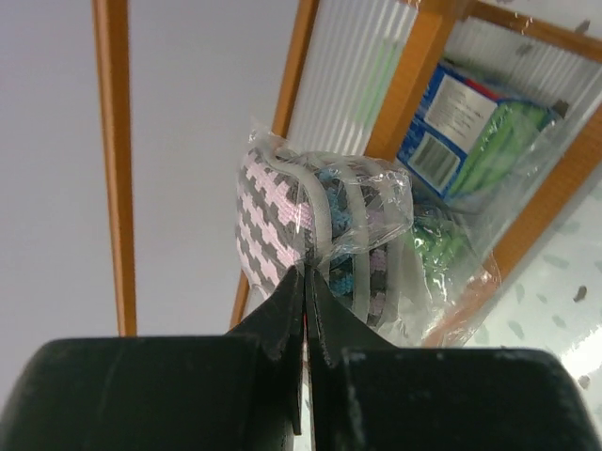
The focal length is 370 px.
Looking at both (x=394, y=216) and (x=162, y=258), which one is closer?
(x=394, y=216)

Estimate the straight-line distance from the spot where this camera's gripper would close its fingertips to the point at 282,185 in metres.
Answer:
0.04

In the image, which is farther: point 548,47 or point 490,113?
point 548,47

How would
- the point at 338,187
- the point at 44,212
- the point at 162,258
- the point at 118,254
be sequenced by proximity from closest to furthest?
the point at 338,187 < the point at 118,254 < the point at 44,212 < the point at 162,258

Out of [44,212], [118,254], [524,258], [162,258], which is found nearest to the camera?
[118,254]

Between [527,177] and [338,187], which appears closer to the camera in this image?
[338,187]

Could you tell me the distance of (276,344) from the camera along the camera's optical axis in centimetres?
7.4

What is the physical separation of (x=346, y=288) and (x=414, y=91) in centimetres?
10.8

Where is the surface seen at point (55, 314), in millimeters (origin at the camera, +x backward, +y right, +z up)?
(-484, -335, -110)

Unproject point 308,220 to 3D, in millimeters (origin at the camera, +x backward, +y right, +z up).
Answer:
(-140, 0, 4)

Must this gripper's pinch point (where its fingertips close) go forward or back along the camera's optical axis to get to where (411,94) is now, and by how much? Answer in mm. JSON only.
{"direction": "forward", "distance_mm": 38}

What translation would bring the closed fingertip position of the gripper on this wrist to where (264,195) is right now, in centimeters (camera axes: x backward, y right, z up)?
(-1.4, -1.8, 3.3)

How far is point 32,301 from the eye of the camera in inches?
17.92

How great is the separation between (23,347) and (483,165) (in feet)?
1.97

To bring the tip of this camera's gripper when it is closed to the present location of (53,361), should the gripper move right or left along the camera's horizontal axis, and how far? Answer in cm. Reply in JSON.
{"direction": "left", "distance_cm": 2.2}

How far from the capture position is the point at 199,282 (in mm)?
564

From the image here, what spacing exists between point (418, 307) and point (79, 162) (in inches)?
13.93

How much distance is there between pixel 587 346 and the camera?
0.27 meters

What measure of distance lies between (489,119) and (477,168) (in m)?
0.03

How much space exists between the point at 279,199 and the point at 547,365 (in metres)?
0.13

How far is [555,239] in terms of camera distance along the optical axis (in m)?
0.28

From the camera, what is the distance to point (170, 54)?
0.34 meters

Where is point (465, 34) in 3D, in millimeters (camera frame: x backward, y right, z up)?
(-322, 138, 173)

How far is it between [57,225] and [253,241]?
33.8 cm

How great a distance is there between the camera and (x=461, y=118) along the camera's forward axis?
0.815 ft

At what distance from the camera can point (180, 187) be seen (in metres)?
0.43

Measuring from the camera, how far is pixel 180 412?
0.03 m
